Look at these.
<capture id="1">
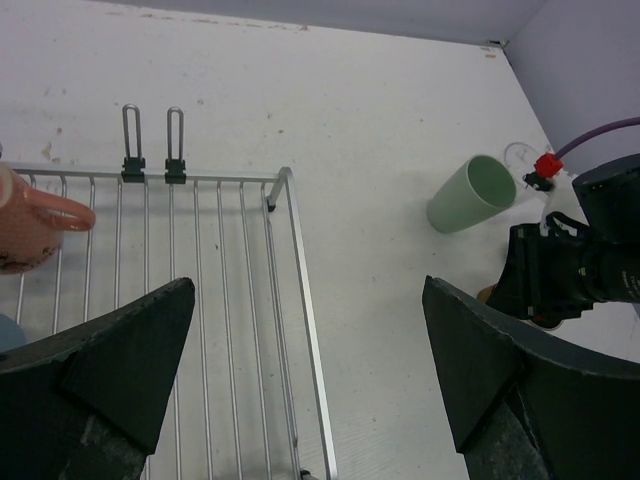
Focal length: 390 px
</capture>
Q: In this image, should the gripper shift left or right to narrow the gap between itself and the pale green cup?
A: right
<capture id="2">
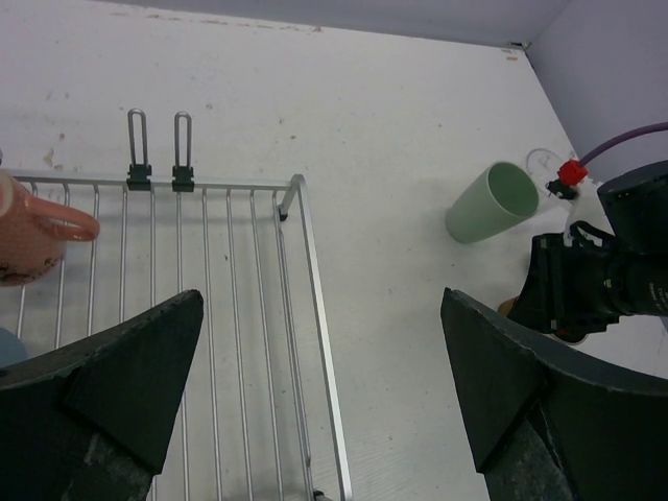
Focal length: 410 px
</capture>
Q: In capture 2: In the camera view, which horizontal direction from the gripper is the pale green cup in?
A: right
